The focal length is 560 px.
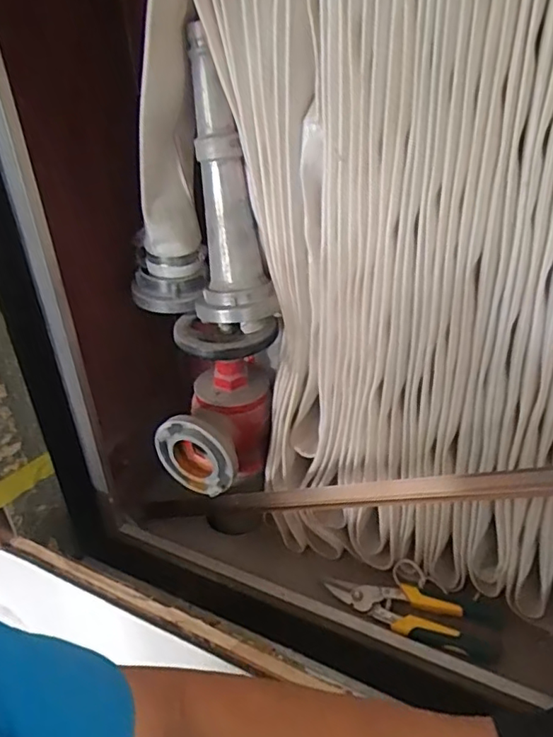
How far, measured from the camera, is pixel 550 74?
0.385 m

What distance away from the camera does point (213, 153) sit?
1.905ft

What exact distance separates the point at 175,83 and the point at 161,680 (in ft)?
1.716

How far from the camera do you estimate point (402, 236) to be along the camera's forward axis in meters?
0.491

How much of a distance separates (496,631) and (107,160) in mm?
875

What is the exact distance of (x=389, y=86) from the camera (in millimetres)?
429

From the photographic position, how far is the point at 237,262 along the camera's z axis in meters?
0.626

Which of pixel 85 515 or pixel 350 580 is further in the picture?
pixel 85 515

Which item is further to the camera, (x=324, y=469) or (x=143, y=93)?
(x=324, y=469)

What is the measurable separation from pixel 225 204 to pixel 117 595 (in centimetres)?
41.9

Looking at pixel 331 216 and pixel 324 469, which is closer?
pixel 331 216

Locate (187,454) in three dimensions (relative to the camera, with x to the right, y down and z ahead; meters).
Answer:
(-0.107, 0.103, 0.673)

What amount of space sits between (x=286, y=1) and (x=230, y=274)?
267mm

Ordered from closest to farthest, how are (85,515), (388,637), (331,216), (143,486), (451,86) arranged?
(451,86)
(331,216)
(388,637)
(143,486)
(85,515)

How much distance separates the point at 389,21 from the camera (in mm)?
407

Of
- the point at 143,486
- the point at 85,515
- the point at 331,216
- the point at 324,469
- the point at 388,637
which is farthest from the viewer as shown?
the point at 85,515

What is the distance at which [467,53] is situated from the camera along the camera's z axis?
39.6cm

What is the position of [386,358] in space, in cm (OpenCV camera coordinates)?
(11.1, -1.0, 56.8)

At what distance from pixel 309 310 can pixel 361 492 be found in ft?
0.633

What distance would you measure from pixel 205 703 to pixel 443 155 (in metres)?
0.418

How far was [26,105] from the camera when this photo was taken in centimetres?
72.2

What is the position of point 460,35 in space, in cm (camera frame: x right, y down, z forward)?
(12.7, -23.1, 39.0)

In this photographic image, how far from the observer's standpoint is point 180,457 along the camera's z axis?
0.674 metres
